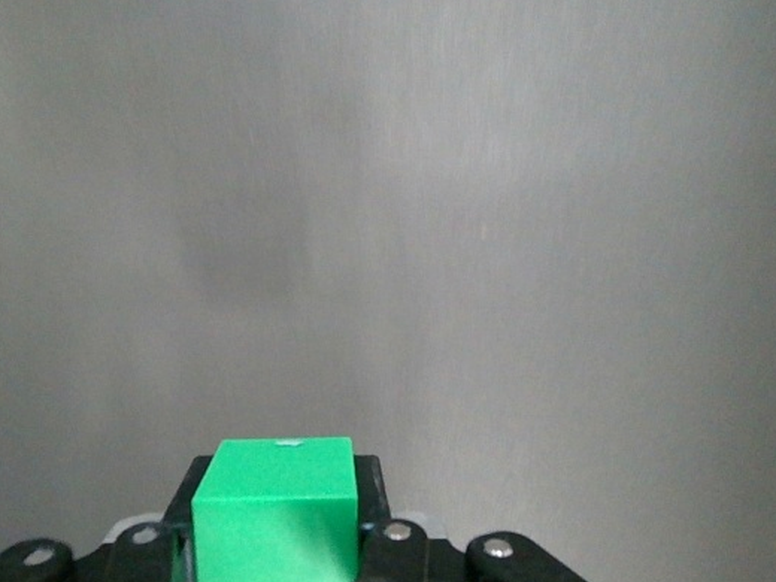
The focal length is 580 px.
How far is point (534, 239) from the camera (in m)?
0.24
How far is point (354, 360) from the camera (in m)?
0.25
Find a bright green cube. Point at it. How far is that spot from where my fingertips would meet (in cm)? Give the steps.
Where the fingertips would meet: at (287, 514), depth ~ 16.4 cm
Bright green cube: at (275, 499), depth ~ 12.3 cm
Forward = object depth - fingertip depth = 12.3 - 16.4 = -4.1 cm
Right of the fingertips ~ 0.0 cm
Down from the fingertips ~ -1.9 cm
Total distance = sqrt(forward**2 + right**2 + down**2) = sqrt((-4.1)**2 + 0.0**2 + (-1.9)**2) = 4.5 cm
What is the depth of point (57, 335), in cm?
25.4
